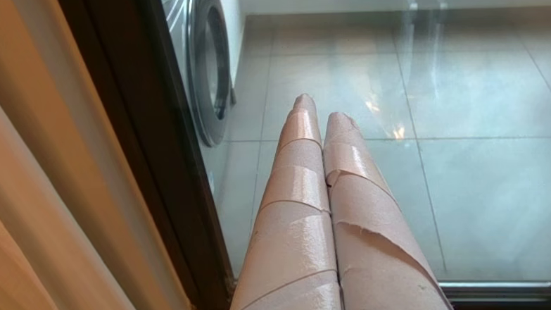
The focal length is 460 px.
depth of the spot at pixel <22, 15>
A) 32 inches
B) 19 inches
=> B
Give me the range from the camera to the spot at pixel <72, 19>.
A) 23 inches
B) 33 inches
C) 49 inches
=> A
Quick check: how far is the spot at pixel <67, 75> from the spot at pixel <17, 181>? No need to be exact.
=> 6 inches
How far is the spot at pixel <66, 290> from the spot at pixel <465, 250>?
A) 34 inches
B) 73 inches
=> A
